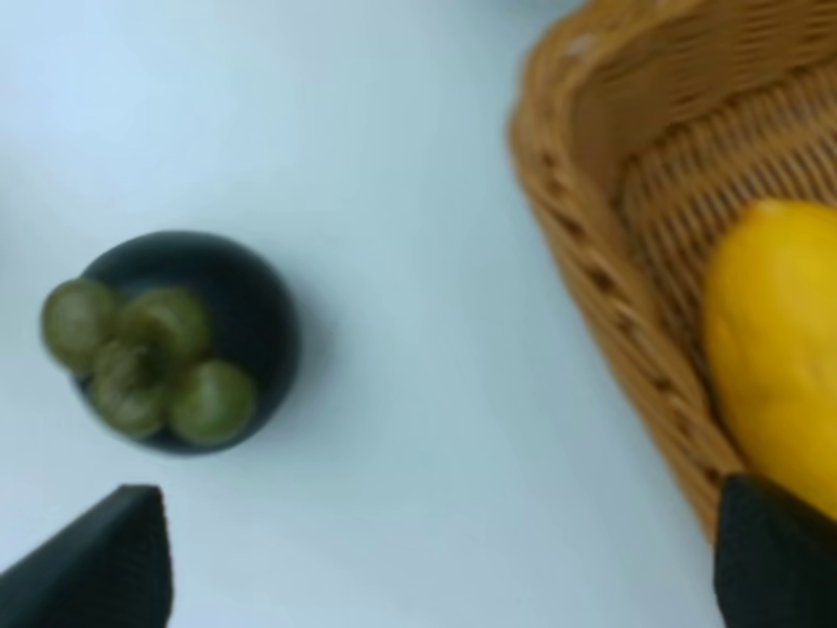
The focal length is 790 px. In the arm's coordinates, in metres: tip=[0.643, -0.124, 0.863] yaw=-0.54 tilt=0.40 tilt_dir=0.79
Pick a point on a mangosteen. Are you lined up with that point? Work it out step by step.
Mangosteen: at (164, 340)
Going straight down, the gripper lands at: (389, 410)
Error right in the picture ≈ -0.061 m
Error up in the picture ≈ 0.026 m
Picture right, in the arm's axes = (cos(yaw), sin(yaw)) = (cos(-0.54), sin(-0.54)) = (0.858, -0.514)
Picture up, in the arm's axes = (-sin(yaw), cos(yaw)) = (0.514, 0.858)
Move = error right × picture right + error up × picture up = -0.061 × (0.858, -0.514) + 0.026 × (0.514, 0.858) = (-0.039, 0.054) m
Target = tip + move = (0.643, -0.124) + (-0.039, 0.054) = (0.604, -0.070) m
Distance to move = √((-0.039)² + 0.054²) = 0.067 m
Lined up (within 0.02 m)? 0.067 ≥ 0.02, so no
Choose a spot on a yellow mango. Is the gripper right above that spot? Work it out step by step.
Yellow mango: at (778, 355)
Going straight down, the gripper lands at: (389, 410)
Error right in the picture ≈ 0.101 m
Error up in the picture ≈ 0.020 m
Picture right, in the arm's axes = (cos(yaw), sin(yaw)) = (cos(-0.54), sin(-0.54)) = (0.858, -0.514)
Picture up, in the arm's axes = (-sin(yaw), cos(yaw)) = (0.514, 0.858)
Move = error right × picture right + error up × picture up = 0.101 × (0.858, -0.514) + 0.020 × (0.514, 0.858) = (0.097, -0.035) m
Target = tip + move = (0.643, -0.124) + (0.097, -0.035) = (0.740, -0.159) m
Distance to move = √(0.097² + (-0.035)²) = 0.103 m
Lined up (within 0.02 m)? 0.103 ≥ 0.02, so no
